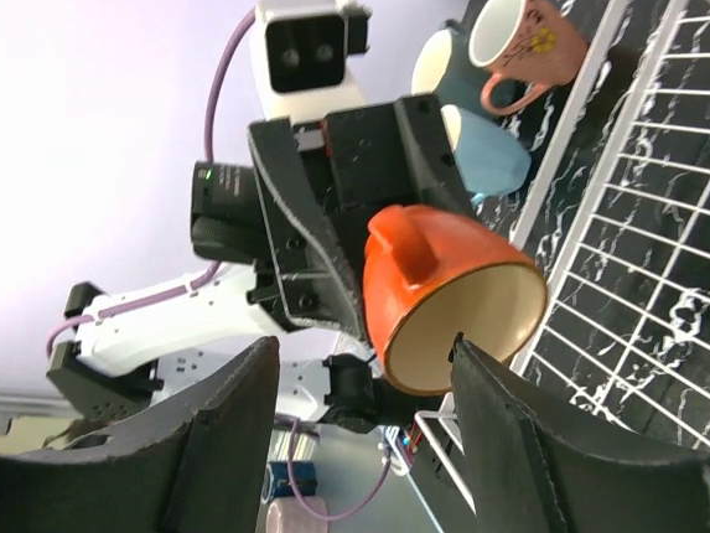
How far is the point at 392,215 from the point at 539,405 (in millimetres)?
83

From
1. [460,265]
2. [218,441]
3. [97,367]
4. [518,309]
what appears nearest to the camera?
[218,441]

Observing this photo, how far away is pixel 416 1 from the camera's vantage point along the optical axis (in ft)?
2.509

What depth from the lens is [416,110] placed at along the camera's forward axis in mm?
250

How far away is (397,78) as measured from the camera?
796mm

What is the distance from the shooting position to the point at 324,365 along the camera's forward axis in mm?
585

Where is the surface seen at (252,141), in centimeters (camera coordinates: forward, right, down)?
(23.3, -4.9, -5.9)

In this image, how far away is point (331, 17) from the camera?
0.798 feet

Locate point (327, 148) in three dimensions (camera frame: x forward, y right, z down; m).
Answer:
(0.258, -0.014, -0.062)

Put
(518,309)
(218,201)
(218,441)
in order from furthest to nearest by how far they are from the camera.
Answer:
(218,201) → (518,309) → (218,441)

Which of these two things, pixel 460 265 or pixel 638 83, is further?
pixel 638 83

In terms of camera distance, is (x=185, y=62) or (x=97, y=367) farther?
(x=185, y=62)

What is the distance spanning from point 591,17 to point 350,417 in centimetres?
51.6

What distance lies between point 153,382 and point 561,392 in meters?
0.399

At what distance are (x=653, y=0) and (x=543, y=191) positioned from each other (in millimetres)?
233

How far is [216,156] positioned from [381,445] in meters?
0.509

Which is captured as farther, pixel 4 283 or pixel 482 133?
pixel 4 283

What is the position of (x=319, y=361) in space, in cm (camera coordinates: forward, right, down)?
(58.6, -4.3, 11.5)

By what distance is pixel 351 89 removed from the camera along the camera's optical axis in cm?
27.4

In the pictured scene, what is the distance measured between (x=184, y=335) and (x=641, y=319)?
37.9 cm

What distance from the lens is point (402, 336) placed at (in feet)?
0.509

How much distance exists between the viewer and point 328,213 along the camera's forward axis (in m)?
0.255

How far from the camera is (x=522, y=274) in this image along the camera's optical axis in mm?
158
